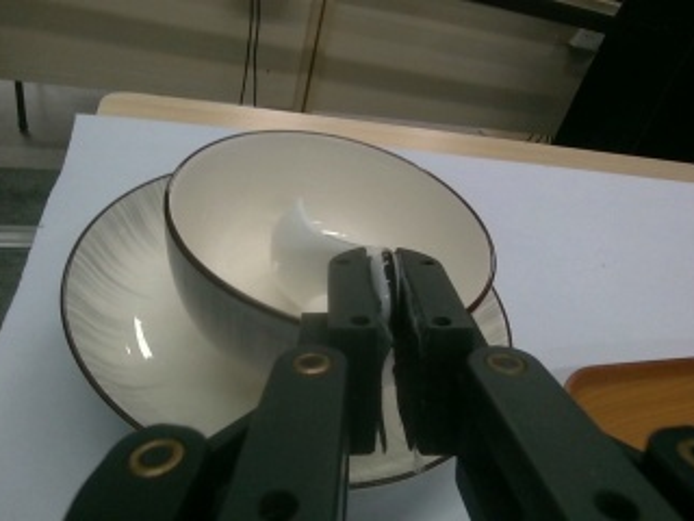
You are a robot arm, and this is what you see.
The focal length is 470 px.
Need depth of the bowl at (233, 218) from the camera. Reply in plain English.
Along the camera's viewing axis, the bowl at (233, 218) is 0.183m out.
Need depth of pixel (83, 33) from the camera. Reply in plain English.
Along the camera's viewing axis, pixel (83, 33) is 1.117m out.
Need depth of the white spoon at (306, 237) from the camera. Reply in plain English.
Along the camera's viewing axis, the white spoon at (306, 237) is 0.184m out.
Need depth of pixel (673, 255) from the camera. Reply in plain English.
Along the camera's viewing axis, pixel (673, 255) is 0.371m out.
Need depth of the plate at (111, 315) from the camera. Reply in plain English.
Along the camera's viewing axis, the plate at (111, 315) is 0.176m out.
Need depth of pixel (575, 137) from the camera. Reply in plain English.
Along the camera's viewing axis, pixel (575, 137) is 1.404m out.
